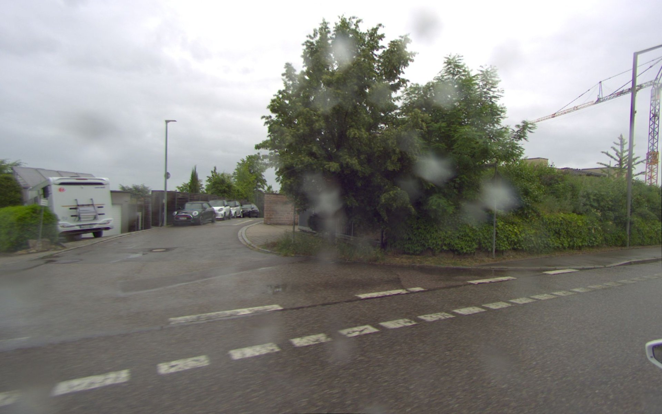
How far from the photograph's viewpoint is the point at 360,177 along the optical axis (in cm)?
1006

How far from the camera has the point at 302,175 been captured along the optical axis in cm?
991

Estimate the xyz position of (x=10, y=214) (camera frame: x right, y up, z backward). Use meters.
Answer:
(-11.00, -0.17, -11.57)

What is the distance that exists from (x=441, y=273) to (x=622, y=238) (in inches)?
402

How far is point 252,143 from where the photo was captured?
3008 cm

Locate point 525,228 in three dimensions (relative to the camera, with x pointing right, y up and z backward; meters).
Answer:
(6.48, -0.62, -11.46)

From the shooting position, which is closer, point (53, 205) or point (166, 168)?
point (53, 205)

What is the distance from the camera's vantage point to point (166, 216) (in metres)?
21.2

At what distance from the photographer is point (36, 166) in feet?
70.0

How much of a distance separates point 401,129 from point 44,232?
12693 mm

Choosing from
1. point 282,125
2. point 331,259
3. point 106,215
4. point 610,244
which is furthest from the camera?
point 106,215

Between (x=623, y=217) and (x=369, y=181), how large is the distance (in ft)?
38.4

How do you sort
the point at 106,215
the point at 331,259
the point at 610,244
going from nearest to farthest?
1. the point at 331,259
2. the point at 610,244
3. the point at 106,215

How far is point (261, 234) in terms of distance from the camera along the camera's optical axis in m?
14.5

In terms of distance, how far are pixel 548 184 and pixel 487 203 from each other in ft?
18.8

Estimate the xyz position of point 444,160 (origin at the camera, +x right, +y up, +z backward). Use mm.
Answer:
(3327, 1419, -10152)

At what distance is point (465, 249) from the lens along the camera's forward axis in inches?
418

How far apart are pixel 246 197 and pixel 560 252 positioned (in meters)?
36.1

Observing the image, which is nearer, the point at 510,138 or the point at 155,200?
the point at 510,138

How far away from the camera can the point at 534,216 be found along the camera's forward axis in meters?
11.9

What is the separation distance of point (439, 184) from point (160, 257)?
8318mm

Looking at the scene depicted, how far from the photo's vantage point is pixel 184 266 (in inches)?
311

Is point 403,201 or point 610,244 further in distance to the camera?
point 610,244
